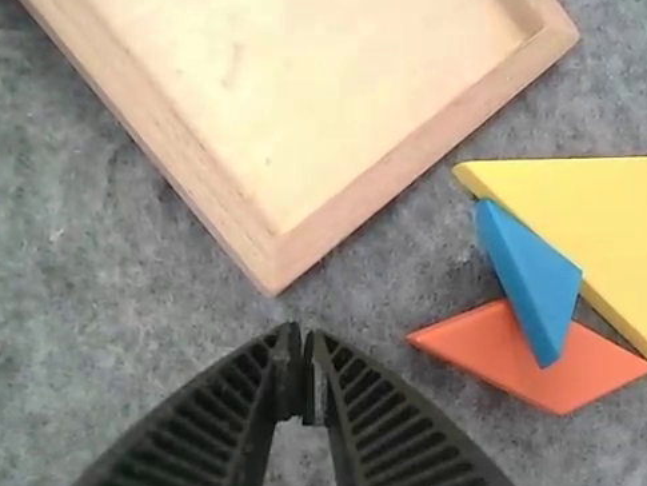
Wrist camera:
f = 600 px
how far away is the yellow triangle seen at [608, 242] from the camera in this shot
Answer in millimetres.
173 millimetres
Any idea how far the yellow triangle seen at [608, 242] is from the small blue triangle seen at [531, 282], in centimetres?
3.3 centimetres
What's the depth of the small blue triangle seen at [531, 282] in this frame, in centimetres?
15.7 centimetres
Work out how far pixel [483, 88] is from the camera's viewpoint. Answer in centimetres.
17.2 centimetres
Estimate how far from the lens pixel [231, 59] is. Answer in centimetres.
15.7 centimetres
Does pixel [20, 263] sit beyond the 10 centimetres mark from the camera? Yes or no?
Yes
